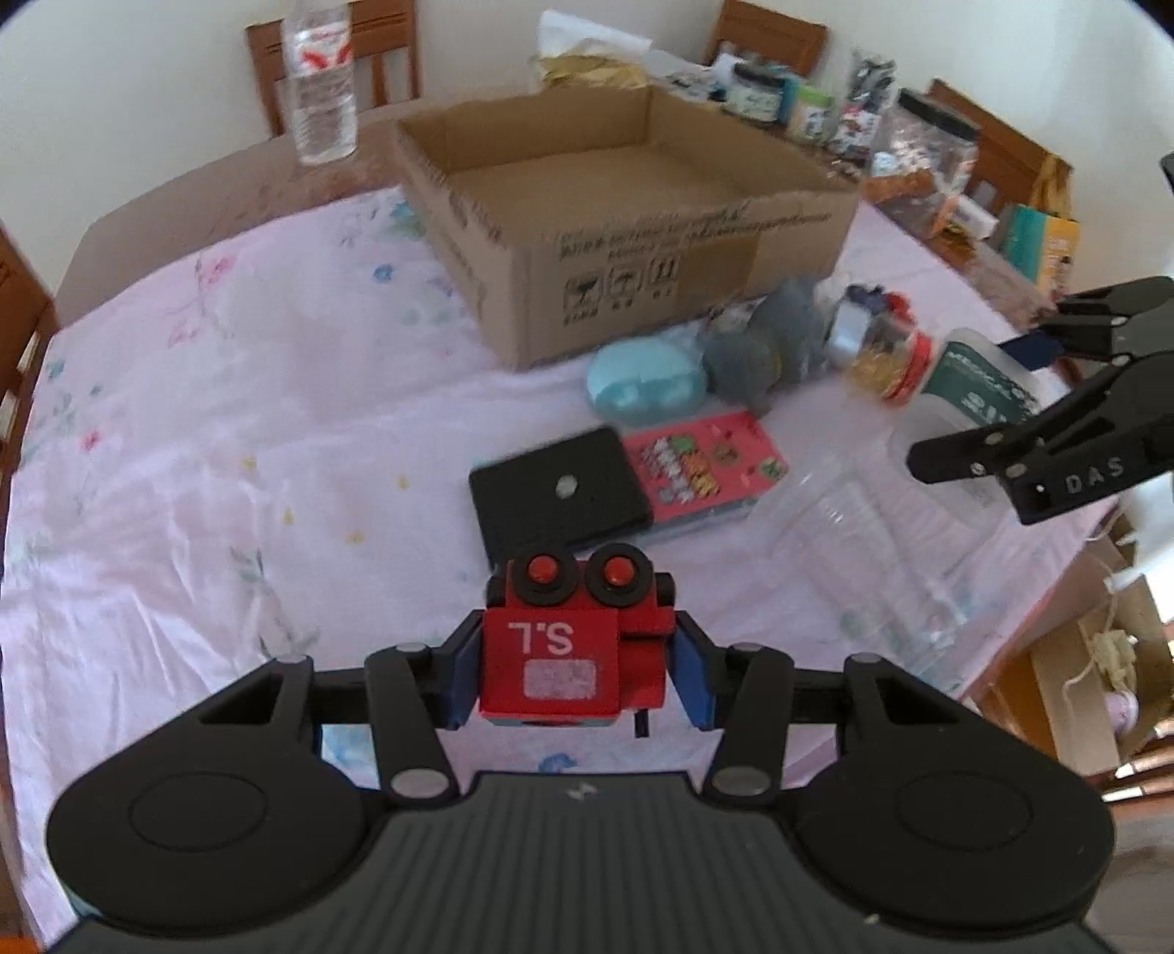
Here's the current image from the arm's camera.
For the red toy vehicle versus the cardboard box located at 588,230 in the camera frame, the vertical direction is down.
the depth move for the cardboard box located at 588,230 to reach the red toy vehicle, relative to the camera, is closer
